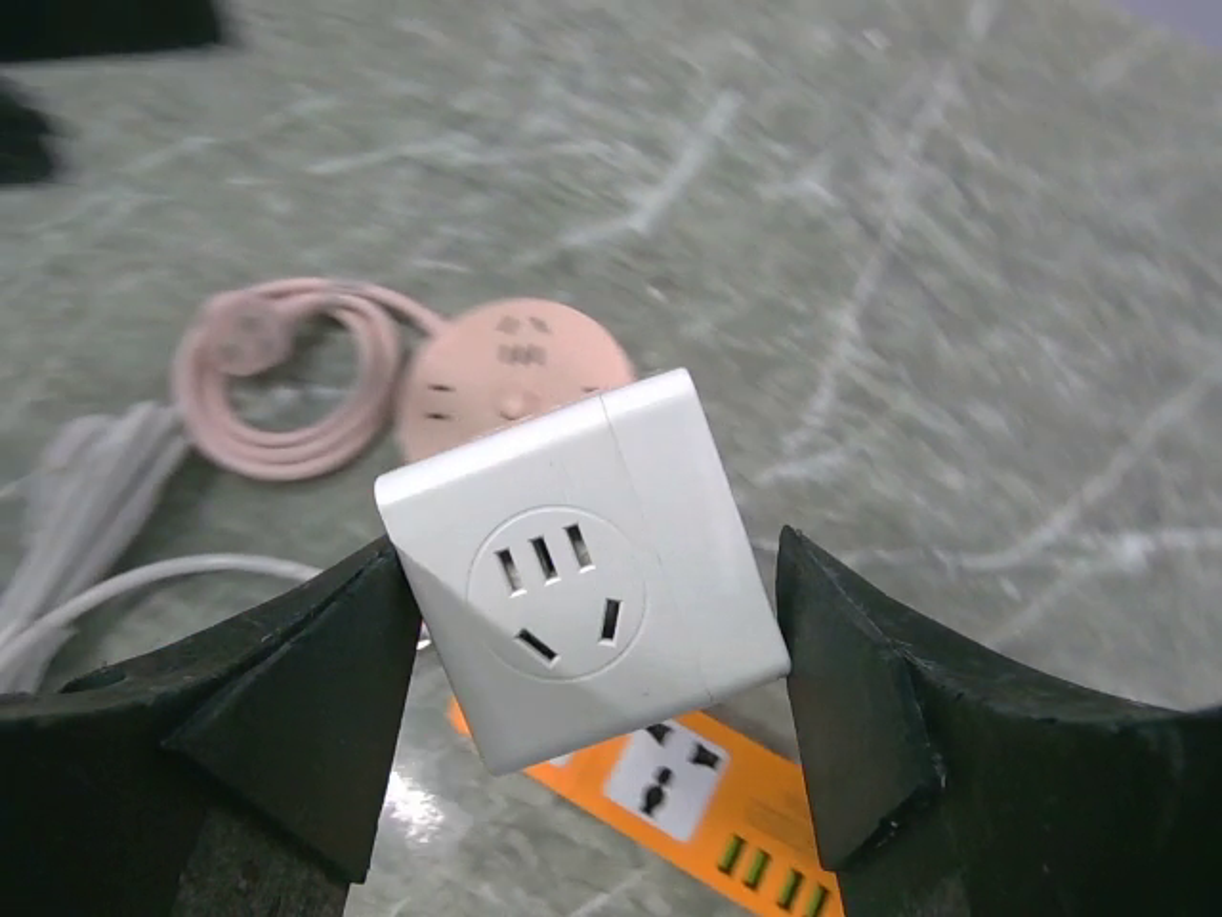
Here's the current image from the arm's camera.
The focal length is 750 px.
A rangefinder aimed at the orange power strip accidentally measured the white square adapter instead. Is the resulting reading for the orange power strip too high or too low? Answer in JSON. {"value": "too low"}
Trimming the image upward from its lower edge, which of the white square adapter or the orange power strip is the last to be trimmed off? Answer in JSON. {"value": "the white square adapter"}
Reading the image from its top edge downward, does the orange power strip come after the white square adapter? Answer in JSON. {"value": "yes"}
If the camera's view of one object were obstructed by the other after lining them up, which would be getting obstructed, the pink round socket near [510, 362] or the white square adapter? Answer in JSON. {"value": "the pink round socket"}
